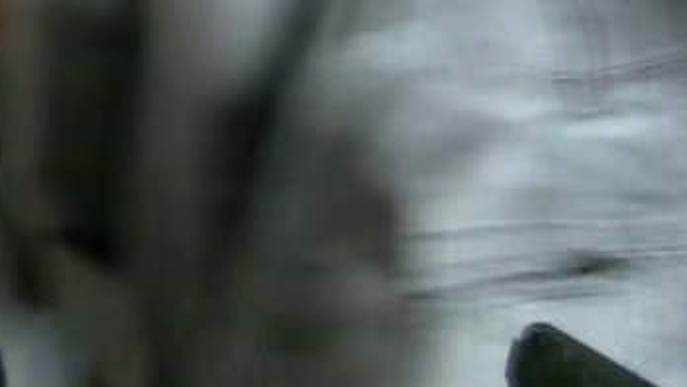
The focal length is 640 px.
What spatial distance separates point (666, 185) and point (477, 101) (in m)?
0.101

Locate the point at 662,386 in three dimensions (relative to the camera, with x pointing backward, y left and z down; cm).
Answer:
(-26.7, -12.0, 7.2)

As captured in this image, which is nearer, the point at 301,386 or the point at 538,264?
the point at 301,386

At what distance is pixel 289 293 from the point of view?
0.186 meters

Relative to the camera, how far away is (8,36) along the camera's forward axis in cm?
14.9

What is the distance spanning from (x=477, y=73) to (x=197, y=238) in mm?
113

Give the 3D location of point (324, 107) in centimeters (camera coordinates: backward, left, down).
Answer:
(-19.2, 0.6, -2.6)

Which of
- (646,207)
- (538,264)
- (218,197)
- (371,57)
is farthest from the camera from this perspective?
(646,207)

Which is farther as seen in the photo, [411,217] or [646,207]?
[646,207]

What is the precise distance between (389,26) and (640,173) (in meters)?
0.126

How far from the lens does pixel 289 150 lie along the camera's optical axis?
7.33 inches

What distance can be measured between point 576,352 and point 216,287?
108 mm

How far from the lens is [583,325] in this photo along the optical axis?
0.816 ft

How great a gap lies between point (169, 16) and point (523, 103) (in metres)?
0.130

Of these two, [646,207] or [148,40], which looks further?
[646,207]

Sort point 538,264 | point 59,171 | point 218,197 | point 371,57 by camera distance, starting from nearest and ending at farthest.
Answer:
1. point 59,171
2. point 218,197
3. point 371,57
4. point 538,264

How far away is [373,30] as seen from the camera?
202 mm

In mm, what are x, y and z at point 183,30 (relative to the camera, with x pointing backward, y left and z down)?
(-169, 44, -45)

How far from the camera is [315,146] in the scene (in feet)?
0.625

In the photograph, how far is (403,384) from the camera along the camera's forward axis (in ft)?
0.676

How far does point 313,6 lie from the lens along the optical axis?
190 millimetres

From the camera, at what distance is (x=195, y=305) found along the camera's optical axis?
171 millimetres

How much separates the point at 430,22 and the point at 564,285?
0.351 feet
